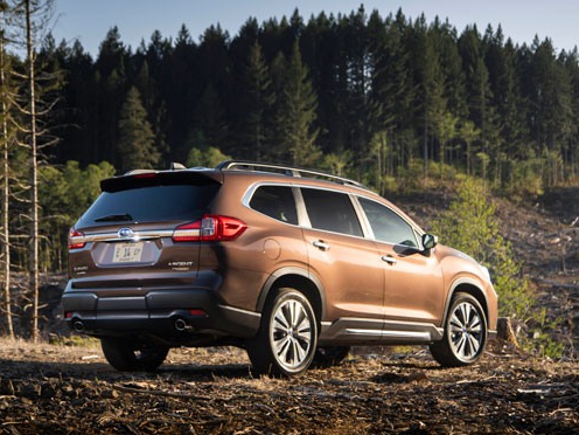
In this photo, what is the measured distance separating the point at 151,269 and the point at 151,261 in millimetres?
70

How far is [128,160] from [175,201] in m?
75.7

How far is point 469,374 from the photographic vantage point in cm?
743

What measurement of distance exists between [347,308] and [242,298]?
1380 mm

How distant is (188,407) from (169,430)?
1.82 ft

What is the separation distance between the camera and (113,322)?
20.6 ft

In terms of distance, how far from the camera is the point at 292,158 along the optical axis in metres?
77.2

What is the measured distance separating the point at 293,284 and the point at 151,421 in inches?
106

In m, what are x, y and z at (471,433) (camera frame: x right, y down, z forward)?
(1.04, 1.24, 4.13)

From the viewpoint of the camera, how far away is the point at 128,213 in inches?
253

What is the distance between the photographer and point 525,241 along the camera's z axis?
177ft

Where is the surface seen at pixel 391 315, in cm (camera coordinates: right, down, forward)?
(107, 102, 755)

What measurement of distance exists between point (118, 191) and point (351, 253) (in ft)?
7.67

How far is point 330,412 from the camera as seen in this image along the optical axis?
4683mm

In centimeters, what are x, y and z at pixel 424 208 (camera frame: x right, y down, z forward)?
(1249, -81, 6660)

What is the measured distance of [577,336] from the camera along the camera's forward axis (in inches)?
845

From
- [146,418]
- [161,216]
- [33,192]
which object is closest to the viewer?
[146,418]

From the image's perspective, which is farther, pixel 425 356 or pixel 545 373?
pixel 425 356

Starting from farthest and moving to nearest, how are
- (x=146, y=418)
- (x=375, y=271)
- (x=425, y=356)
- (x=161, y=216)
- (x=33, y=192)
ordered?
1. (x=33, y=192)
2. (x=425, y=356)
3. (x=375, y=271)
4. (x=161, y=216)
5. (x=146, y=418)

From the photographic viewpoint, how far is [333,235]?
7066 millimetres

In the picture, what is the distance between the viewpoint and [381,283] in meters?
7.44

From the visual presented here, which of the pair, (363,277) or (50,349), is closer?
(363,277)

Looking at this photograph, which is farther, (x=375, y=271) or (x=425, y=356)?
(x=425, y=356)
